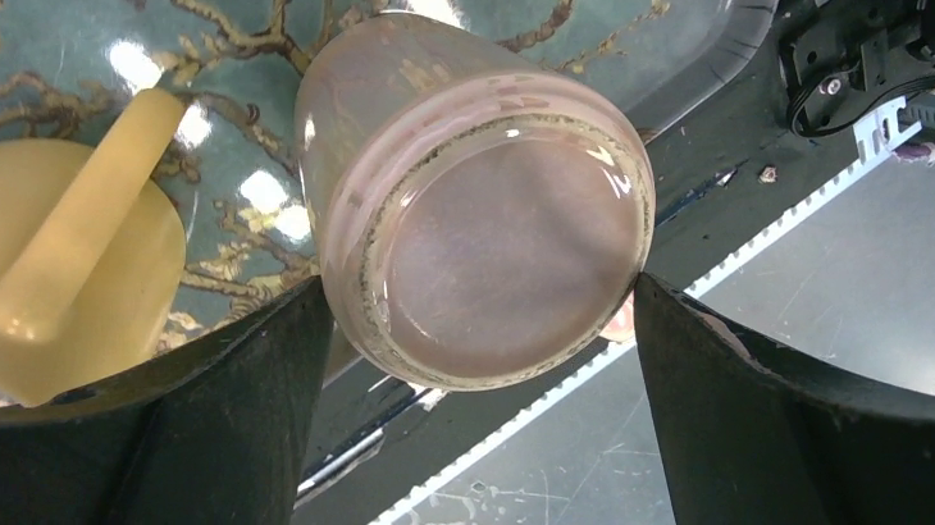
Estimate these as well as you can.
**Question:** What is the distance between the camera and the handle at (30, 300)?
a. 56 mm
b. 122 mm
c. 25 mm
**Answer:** b

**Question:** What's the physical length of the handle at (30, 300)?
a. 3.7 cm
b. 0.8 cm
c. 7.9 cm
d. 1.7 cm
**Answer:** c

